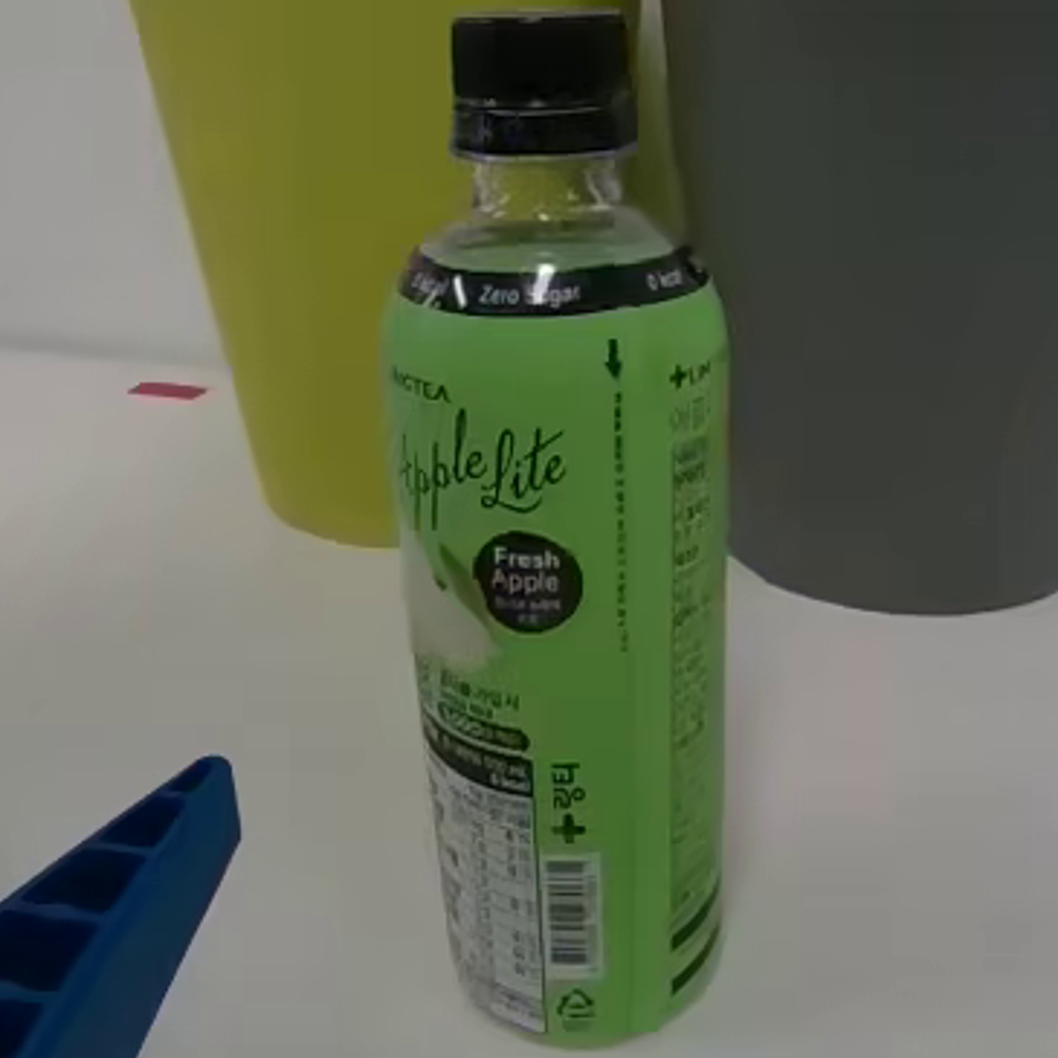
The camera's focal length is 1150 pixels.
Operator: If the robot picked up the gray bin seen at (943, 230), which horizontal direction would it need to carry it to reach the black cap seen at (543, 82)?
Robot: left
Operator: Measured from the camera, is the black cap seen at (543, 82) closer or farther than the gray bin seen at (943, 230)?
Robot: closer
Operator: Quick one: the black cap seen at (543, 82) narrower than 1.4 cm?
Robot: No.
